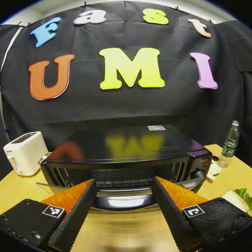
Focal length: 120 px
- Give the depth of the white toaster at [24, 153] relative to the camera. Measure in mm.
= 323
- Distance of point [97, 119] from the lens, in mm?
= 582
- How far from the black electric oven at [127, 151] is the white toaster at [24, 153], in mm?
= 405
